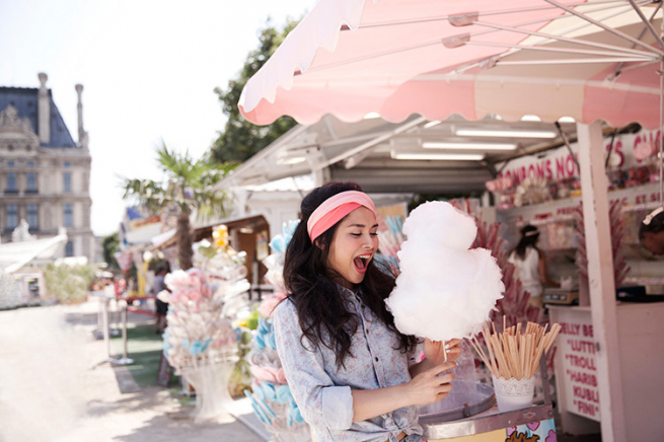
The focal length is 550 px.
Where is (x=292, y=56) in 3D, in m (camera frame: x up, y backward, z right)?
(0.62, -2.10, -0.15)

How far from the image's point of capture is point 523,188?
7.83 metres

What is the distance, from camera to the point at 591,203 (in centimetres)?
348

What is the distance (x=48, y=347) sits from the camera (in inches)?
167

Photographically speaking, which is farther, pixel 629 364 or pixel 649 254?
pixel 649 254

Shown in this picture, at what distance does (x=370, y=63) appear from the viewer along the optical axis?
306cm

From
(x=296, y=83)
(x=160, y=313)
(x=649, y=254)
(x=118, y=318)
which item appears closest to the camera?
(x=296, y=83)

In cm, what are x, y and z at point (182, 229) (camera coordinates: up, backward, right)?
(-13, -831, -224)

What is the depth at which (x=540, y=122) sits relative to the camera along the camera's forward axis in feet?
19.2

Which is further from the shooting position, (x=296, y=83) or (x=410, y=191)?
(x=410, y=191)

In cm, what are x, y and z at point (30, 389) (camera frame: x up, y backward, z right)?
(-124, -406, -221)

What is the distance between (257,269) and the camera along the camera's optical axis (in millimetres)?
13320

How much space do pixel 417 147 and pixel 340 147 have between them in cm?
86

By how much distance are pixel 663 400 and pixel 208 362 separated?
168 inches

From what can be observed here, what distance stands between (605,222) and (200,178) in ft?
25.1

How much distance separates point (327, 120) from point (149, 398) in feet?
14.6

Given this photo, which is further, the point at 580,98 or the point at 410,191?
the point at 410,191

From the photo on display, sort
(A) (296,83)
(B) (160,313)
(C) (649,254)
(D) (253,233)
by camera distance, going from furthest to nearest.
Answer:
(D) (253,233)
(B) (160,313)
(C) (649,254)
(A) (296,83)

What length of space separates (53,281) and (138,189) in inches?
302

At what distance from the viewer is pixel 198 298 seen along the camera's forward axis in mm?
5965

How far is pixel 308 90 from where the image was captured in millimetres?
3219

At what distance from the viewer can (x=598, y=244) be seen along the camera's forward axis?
3.45 m

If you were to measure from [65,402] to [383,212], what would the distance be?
4289 millimetres
